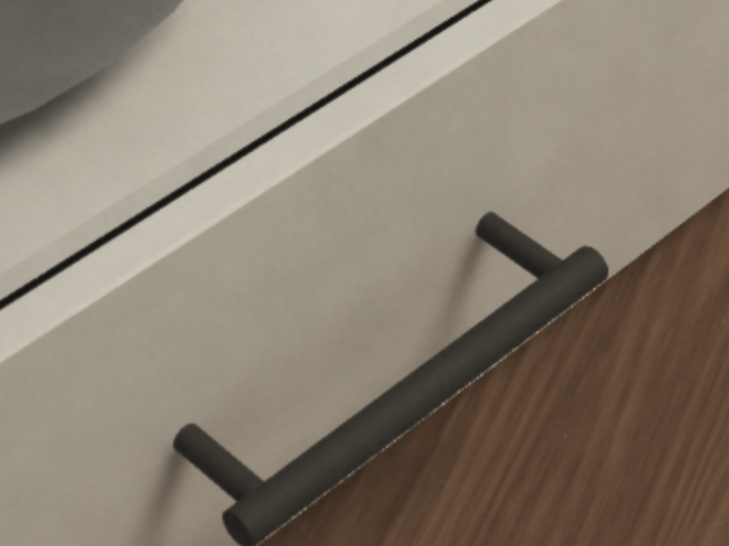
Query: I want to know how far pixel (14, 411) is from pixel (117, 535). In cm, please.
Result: 7.1cm or so.
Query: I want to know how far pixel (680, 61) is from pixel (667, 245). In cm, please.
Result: 8.7cm or so.
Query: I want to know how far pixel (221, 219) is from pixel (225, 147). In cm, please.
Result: 1.8cm or so.
